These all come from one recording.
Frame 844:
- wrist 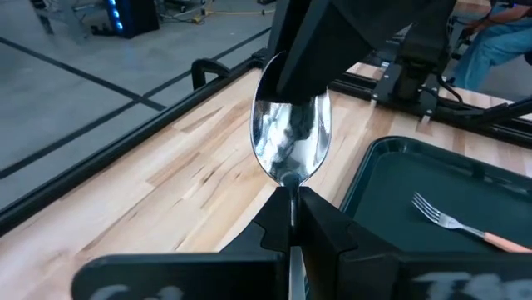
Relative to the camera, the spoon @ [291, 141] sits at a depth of 11 centimetres.
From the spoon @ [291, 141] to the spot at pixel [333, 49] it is 4 centimetres.
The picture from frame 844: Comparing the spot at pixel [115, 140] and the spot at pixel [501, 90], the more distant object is the spot at pixel [501, 90].
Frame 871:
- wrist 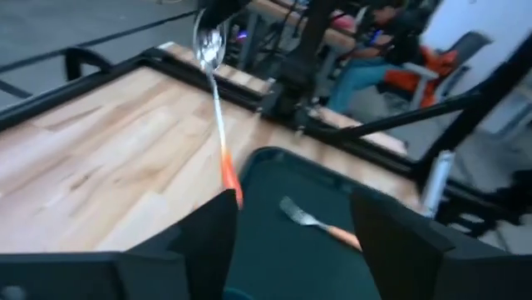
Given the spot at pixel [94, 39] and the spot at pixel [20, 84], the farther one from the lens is the spot at pixel [94, 39].
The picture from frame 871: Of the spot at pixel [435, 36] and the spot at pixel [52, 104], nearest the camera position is the spot at pixel [52, 104].
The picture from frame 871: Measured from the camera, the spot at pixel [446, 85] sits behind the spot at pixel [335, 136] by 161 centimetres.
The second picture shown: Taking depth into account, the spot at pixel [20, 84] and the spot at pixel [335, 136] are 209 centimetres apart.
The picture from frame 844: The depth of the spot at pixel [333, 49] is 10 centimetres.
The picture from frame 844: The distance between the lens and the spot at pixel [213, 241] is 33 centimetres.
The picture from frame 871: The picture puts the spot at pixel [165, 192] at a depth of 41 centimetres.
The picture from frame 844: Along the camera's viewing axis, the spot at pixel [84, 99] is 213 centimetres out.
